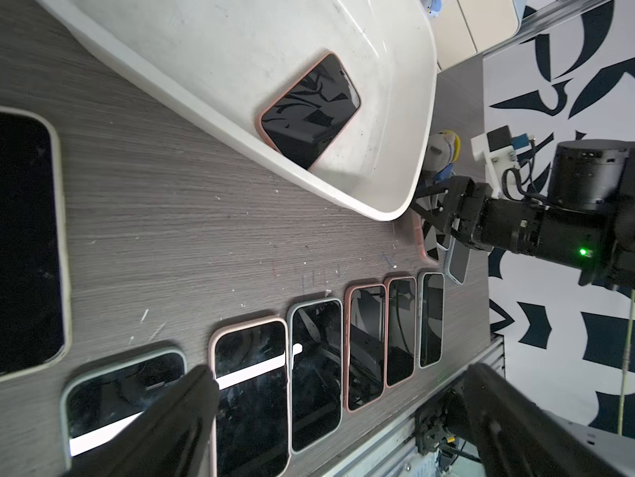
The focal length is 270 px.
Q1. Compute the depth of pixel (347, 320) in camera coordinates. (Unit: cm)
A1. Close to 34.1 cm.

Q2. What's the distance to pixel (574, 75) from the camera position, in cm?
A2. The depth is 53.3 cm.

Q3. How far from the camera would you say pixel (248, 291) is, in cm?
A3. 27.1 cm.

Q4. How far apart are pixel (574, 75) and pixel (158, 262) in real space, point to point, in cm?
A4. The distance is about 83.3 cm.

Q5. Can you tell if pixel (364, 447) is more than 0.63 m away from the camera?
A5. no

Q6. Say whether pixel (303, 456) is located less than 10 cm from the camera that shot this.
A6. no

